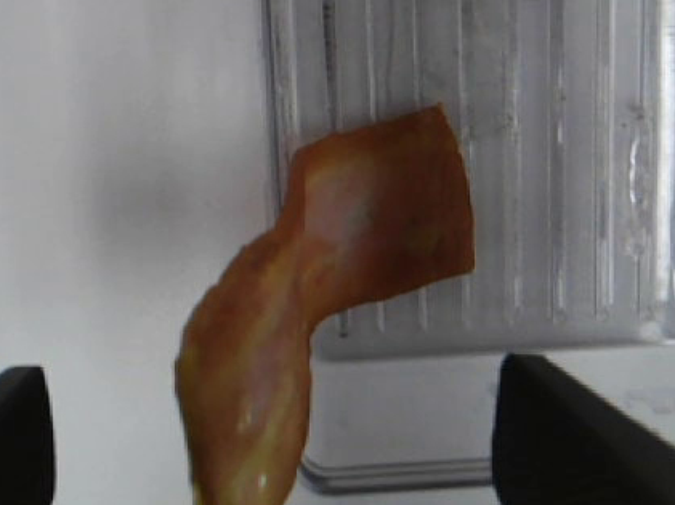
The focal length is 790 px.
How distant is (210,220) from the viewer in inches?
7.76

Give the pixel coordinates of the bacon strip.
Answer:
(303, 292)

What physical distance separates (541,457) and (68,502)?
14.5 centimetres

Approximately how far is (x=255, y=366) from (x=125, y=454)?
100mm

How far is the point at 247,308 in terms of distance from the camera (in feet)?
0.40

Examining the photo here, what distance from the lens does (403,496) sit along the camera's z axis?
0.22 meters

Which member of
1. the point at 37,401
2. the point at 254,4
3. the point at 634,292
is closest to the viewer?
the point at 37,401

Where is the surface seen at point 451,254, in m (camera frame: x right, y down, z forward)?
(0.028, 0.000, 0.200)

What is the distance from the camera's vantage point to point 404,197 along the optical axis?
7.70 inches

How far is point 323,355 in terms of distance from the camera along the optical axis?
20.7cm

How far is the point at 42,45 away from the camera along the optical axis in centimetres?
18.4

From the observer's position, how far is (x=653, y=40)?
20.0 centimetres

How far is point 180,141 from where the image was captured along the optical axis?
19.3 centimetres

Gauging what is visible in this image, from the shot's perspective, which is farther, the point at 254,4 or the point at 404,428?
the point at 404,428

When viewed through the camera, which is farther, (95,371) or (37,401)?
(95,371)

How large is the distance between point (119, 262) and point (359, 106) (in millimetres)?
72

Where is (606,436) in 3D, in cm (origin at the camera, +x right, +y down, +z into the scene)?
(3.1, 2.1, 9.6)

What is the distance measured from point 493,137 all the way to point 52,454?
0.13 meters
